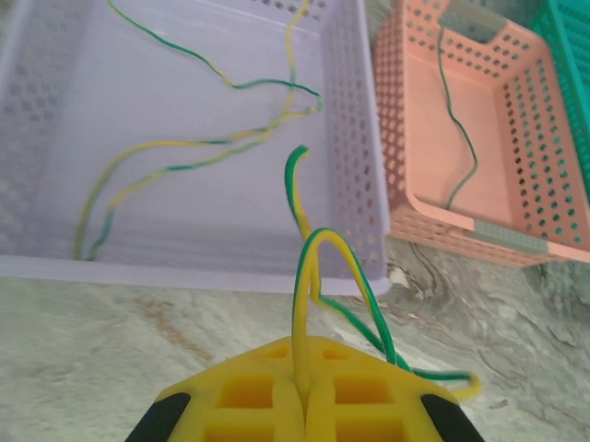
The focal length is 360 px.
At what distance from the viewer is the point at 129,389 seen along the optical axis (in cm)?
24.3

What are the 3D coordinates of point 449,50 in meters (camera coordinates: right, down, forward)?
(0.193, -0.221, 0.461)

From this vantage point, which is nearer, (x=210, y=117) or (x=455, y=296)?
(x=210, y=117)

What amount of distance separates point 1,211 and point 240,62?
0.817 ft

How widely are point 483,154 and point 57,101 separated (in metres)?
0.453

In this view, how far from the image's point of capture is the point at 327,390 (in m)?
0.065

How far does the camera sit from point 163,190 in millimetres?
300

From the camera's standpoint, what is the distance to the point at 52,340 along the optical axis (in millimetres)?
238

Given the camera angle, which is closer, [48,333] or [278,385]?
[278,385]

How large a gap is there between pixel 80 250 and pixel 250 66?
0.787 feet

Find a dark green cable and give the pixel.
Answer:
[473,152]

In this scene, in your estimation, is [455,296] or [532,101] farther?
[532,101]

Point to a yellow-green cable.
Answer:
(318,236)

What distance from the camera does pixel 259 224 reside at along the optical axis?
12.49 inches

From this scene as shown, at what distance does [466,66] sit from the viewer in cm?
48.0

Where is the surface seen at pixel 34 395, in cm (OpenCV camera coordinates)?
(-16.7, 11.0, 22.5)

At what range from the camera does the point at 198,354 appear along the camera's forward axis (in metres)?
0.265

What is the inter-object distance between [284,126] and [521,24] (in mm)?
442

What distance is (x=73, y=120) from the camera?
0.295m
